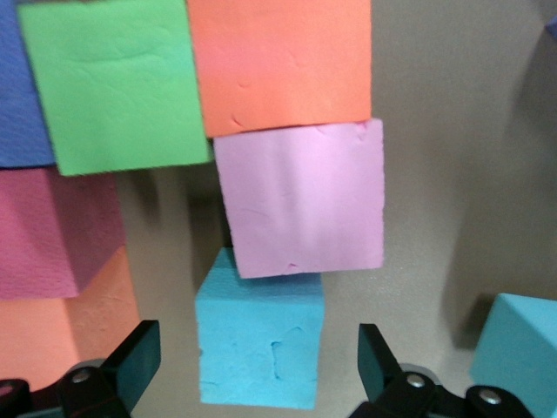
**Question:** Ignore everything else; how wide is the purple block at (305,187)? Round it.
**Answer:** Approx. 0.06 m

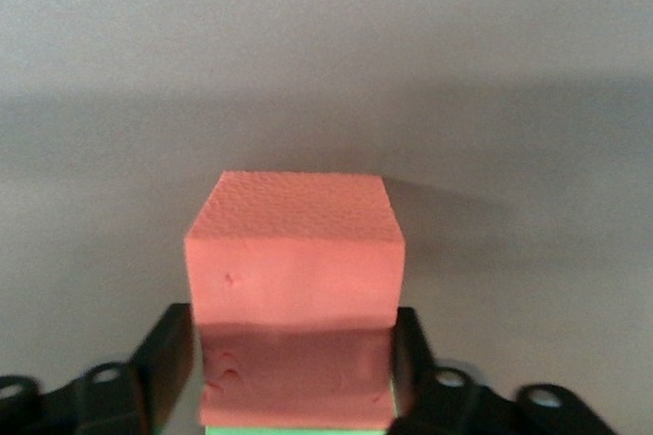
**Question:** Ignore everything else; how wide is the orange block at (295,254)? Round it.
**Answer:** Approx. 0.06 m

